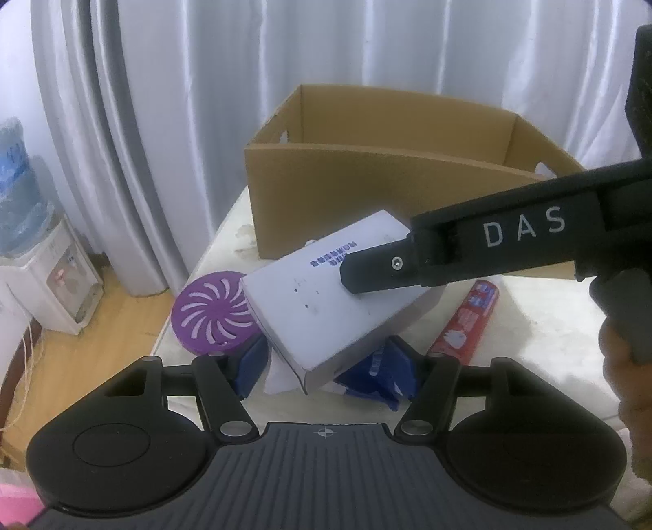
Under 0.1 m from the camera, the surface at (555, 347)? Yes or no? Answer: No.
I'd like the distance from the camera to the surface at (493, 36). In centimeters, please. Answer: Roughly 42.0 cm from the viewpoint.
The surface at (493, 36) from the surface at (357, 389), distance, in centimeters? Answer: 68.9 cm
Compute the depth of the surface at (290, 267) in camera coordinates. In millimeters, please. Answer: Its depth is about 139 mm.
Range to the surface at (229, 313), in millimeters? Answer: Somewhere near 187 mm.
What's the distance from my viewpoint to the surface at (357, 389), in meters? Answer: Close to 0.174 m.
